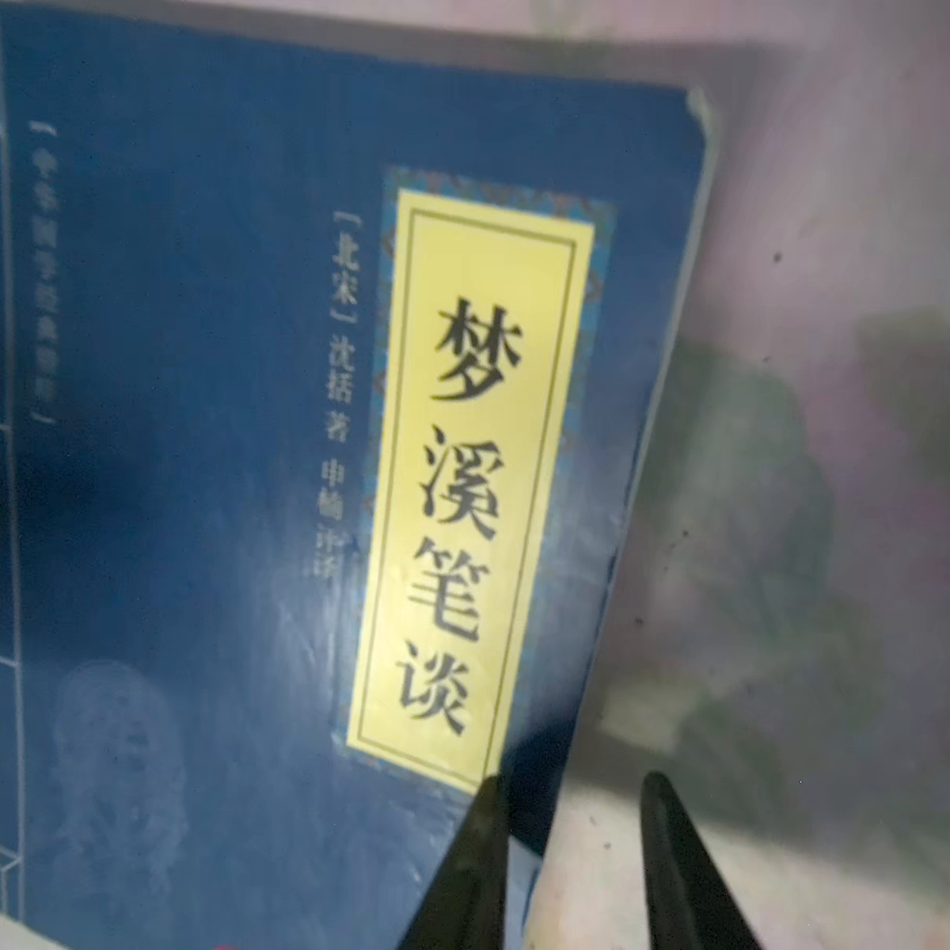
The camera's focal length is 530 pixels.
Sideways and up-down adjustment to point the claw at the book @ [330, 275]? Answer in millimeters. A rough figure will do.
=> 38 mm left, then 77 mm up
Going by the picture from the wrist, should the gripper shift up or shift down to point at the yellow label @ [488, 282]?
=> Up
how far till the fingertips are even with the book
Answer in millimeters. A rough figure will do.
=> Approximately 30 mm
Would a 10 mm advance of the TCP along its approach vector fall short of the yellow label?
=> Yes
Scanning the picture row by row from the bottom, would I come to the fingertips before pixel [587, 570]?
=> Yes
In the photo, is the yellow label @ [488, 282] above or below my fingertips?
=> Above
